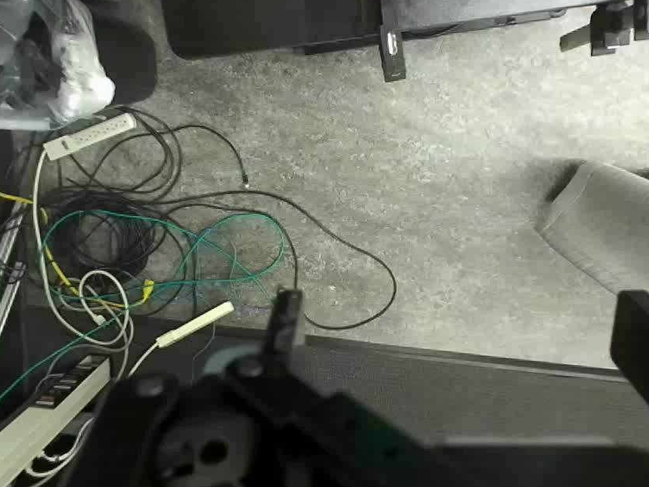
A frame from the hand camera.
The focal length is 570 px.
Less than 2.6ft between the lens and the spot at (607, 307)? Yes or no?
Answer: no
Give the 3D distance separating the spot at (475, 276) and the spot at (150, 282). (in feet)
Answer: 3.4ft
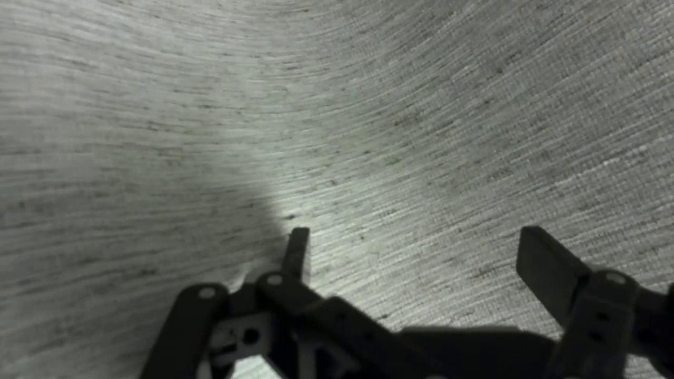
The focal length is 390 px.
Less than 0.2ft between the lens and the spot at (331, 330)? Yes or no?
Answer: no
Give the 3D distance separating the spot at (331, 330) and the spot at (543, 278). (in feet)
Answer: 0.3ft
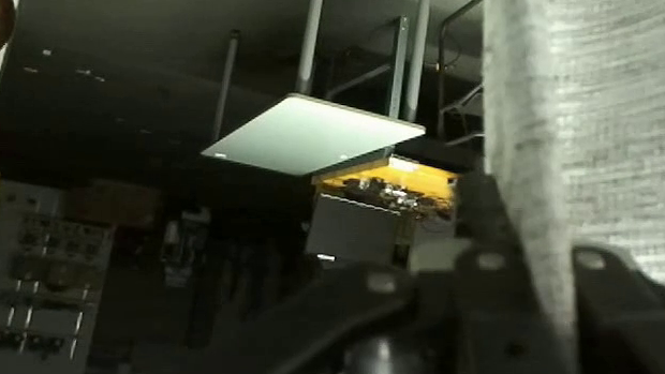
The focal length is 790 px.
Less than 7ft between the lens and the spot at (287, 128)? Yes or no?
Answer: no
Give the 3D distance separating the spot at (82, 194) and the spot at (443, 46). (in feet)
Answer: 18.9ft
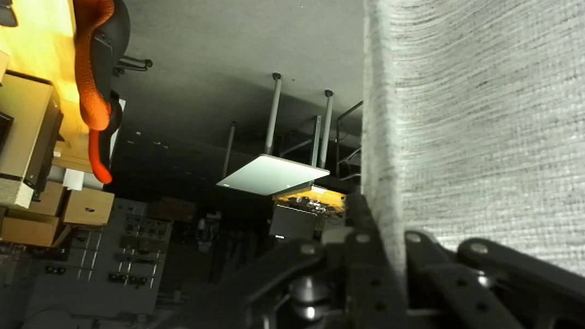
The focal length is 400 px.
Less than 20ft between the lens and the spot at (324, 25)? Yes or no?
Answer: yes
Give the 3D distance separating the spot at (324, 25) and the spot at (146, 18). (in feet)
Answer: 3.9ft
